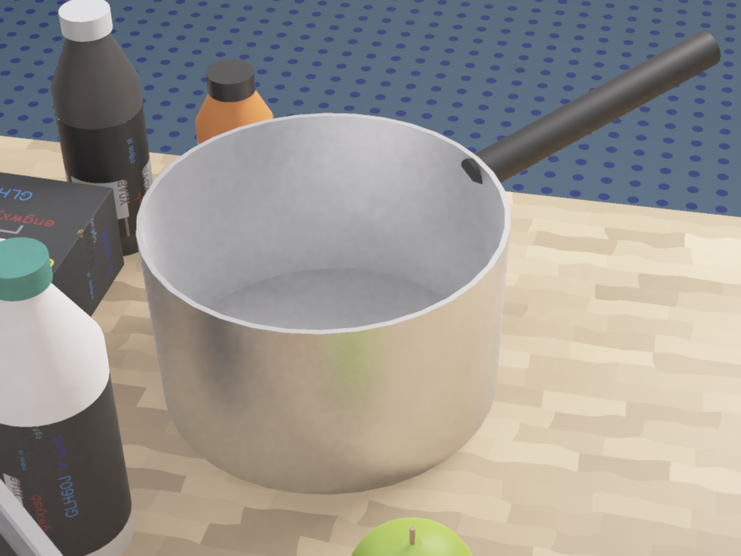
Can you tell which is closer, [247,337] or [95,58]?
[247,337]

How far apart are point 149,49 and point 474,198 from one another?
164.3cm

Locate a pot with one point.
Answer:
(347,262)

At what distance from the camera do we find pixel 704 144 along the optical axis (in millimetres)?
2153

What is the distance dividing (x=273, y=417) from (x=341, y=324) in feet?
0.48

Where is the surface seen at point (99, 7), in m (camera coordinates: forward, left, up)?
(0.872, 0.160, 0.160)

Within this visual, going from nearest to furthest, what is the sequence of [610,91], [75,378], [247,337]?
[75,378] < [247,337] < [610,91]

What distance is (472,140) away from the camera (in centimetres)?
217.2

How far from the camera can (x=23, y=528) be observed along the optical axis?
0.49 meters

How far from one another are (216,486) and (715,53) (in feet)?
1.26

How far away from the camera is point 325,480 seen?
0.78 m

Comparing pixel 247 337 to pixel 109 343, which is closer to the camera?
pixel 247 337

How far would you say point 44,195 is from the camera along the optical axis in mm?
900

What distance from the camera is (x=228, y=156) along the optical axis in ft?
2.82

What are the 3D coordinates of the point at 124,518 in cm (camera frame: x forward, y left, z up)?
(74.7, 12.5, -12.2)

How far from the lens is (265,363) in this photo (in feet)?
2.39

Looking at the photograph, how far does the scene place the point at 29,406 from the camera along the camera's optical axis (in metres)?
0.67

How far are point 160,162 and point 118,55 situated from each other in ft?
0.53
